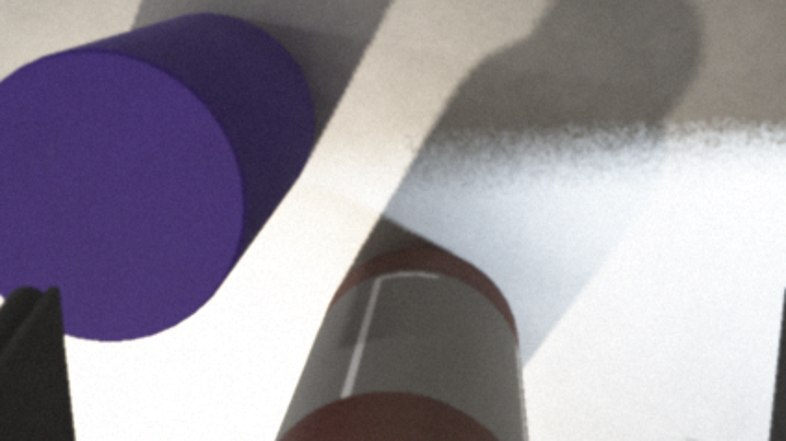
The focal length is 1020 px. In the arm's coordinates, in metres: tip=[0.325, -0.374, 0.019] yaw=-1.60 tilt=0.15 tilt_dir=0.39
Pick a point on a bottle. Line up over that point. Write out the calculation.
Bottle: at (405, 404)
Spot straight below the gripper: (448, 149)
Offset right in the image ≈ -0.004 m
Offset up in the image ≈ -0.022 m
Image right, in the arm's axes = (cos(yaw), sin(yaw)) = (cos(-1.60), sin(-1.60)) = (-0.029, -1.000)
Image up, in the arm's axes = (-sin(yaw), cos(yaw)) = (1.000, -0.029)
Move = offset right × image right + offset up × image up = -0.004 × (-0.029, -1.000) + (-0.022) × (1.000, -0.029) = (-0.022, 0.005) m
Goal = tip + move = (0.325, -0.374) + (-0.022, 0.005) = (0.303, -0.369) m
Length of the move = √((-0.022)² + 0.005²) = 0.023 m
Lined up before moving (within 0.02 m)? 0.023 ≥ 0.02, so no
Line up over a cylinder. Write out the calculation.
Cylinder: at (134, 171)
Spot straight below the gripper: (448, 149)
Offset right in the image ≈ -0.045 m
Offset up in the image ≈ 0.011 m, after correcting for the viewing angle (in raw pixels, the point is below the landing spot)
Image right, in the arm's axes = (cos(yaw), sin(yaw)) = (cos(-1.60), sin(-1.60)) = (-0.029, -1.000)
Image up, in the arm's axes = (-sin(yaw), cos(yaw)) = (1.000, -0.029)
Move = offset right × image right + offset up × image up = -0.045 × (-0.029, -1.000) + 0.011 × (1.000, -0.029) = (0.012, 0.045) m
Goal = tip + move = (0.325, -0.374) + (0.012, 0.045) = (0.337, -0.329) m
Length of the move = √(0.012² + 0.045²) = 0.047 m
Lined up before moving (within 0.02 m)? 0.047 ≥ 0.02, so no
